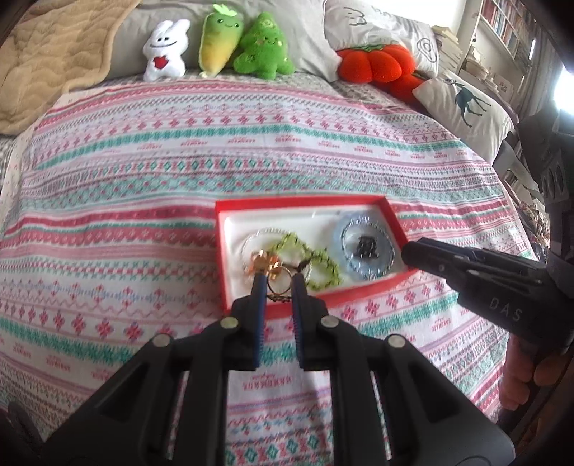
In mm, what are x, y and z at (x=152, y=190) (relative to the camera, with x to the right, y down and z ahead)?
(-139, -40, 215)

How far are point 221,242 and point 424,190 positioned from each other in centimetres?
36.9

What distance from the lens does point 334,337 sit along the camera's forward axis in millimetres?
66

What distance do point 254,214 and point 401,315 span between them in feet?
0.628

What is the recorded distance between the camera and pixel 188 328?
0.157 metres

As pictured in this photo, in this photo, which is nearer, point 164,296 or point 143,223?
point 164,296

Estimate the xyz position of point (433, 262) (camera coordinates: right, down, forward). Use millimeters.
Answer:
(104, 25, 119)

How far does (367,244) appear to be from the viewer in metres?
0.192

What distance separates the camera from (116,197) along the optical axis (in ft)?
0.685

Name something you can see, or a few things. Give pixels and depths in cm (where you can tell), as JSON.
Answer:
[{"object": "gold ring", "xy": [279, 285]}, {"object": "orange pumpkin", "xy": [373, 65], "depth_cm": 55.6}, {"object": "green-yellow carrot", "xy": [219, 43], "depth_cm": 38.7}, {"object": "green bead bracelet", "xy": [312, 258]}, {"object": "green tree", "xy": [264, 47], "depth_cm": 41.6}, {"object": "white bunny", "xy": [165, 50]}]

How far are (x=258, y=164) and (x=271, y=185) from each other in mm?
33

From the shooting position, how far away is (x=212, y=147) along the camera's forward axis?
28.8 centimetres

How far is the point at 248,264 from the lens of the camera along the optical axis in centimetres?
17.2

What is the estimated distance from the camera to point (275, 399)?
141 mm

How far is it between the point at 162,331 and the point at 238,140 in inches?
10.56

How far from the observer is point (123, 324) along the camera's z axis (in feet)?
0.448

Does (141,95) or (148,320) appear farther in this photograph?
(141,95)

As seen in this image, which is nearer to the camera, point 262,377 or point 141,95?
point 262,377
